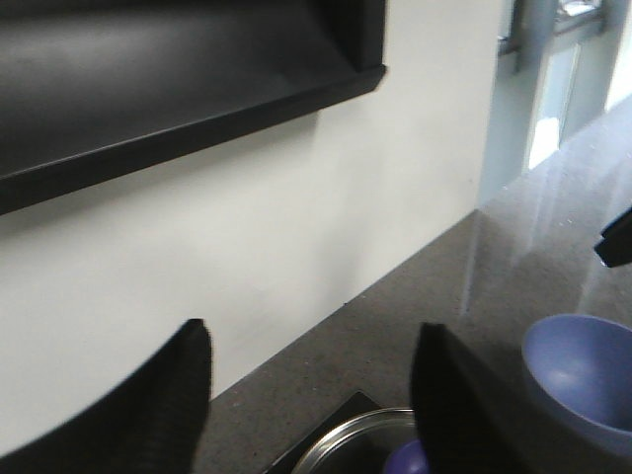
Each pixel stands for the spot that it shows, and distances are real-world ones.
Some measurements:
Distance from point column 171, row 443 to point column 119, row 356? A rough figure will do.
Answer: About 35 cm, straight-line.
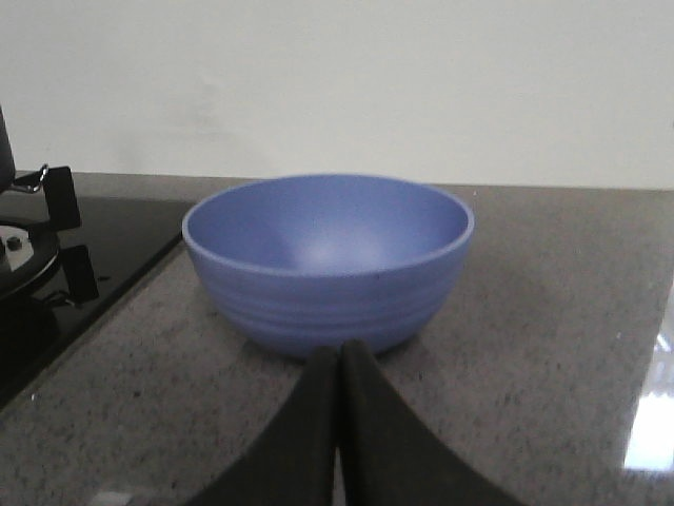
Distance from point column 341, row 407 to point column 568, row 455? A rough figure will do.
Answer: About 16 cm, straight-line.
